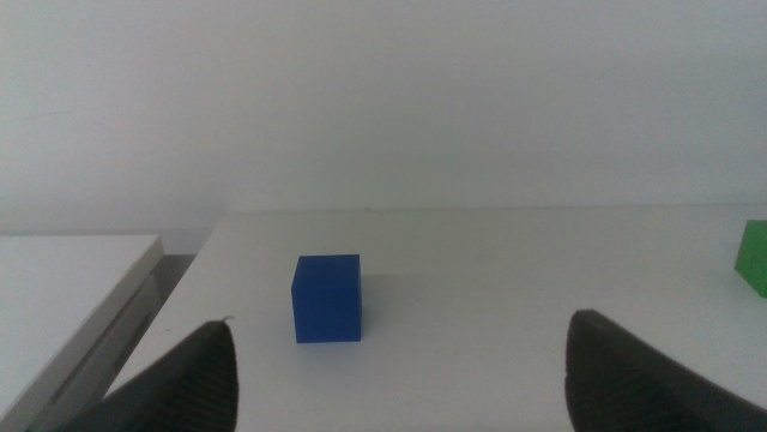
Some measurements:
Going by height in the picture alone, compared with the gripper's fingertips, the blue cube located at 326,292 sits higher.
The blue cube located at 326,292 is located 289 mm from the end effector's fingertips.
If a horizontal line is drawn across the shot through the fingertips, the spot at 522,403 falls below it.
